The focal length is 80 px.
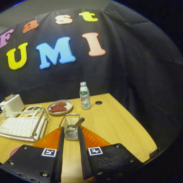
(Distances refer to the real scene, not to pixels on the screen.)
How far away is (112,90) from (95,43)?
1.792ft

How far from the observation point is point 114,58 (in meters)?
0.731

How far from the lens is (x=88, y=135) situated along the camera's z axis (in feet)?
0.346

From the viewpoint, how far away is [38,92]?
0.696 m

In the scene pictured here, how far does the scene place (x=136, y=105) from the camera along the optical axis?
29.23 inches

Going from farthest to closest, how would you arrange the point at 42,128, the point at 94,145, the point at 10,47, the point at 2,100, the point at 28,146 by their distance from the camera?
the point at 2,100, the point at 10,47, the point at 42,128, the point at 94,145, the point at 28,146

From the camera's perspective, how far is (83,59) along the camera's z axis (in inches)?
27.09

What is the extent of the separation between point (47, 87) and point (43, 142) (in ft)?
2.407

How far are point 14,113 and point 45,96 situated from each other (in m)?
0.368

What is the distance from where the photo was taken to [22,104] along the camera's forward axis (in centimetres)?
55.9

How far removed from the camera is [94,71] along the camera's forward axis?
73.3cm

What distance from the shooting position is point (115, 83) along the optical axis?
80.6cm

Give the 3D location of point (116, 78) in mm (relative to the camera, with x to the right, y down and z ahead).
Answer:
(253, -141, 794)

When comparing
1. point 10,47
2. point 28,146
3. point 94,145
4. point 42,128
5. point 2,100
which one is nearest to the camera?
point 28,146

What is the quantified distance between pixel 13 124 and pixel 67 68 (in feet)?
2.264

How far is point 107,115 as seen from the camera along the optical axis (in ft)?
1.499

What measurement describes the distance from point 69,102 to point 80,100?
114mm

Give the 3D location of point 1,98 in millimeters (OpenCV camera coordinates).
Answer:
(-1092, 87, 561)

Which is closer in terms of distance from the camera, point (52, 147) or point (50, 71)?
point (52, 147)

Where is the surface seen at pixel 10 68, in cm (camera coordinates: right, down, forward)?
(-84.9, -31.6, 54.4)

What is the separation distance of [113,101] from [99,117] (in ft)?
0.741

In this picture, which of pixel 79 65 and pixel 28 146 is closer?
pixel 28 146

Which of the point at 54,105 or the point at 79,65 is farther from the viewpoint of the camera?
the point at 79,65
